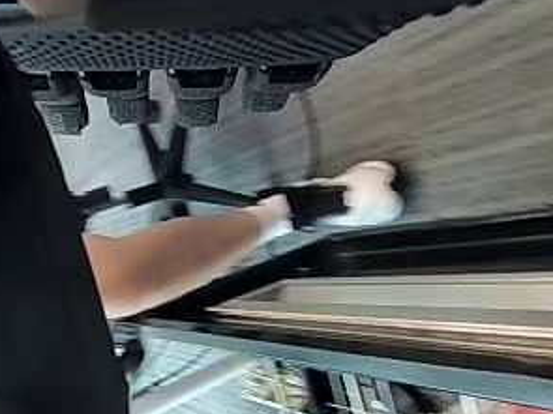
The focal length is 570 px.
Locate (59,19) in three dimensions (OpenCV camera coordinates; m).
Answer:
(-0.024, -0.021, 0.059)

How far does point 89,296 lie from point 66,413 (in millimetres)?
14

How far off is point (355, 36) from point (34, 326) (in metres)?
0.056

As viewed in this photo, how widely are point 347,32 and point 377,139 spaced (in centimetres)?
100.1

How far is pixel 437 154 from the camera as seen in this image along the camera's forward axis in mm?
972

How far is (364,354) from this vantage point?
0.255 m

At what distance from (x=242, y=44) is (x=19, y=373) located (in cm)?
5.1

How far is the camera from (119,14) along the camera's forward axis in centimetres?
5.7

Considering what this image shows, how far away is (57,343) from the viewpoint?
0.059 m

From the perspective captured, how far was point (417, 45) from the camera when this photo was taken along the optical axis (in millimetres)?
937

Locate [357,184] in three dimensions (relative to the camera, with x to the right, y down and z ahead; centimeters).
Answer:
(12.3, -3.5, 94.9)

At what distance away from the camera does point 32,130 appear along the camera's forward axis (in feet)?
0.198

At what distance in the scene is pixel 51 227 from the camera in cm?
6.0

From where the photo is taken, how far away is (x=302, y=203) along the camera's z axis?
0.901 metres

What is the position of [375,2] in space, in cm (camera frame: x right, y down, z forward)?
(0.9, -2.0, 5.9)

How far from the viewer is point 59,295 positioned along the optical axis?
2.36 inches
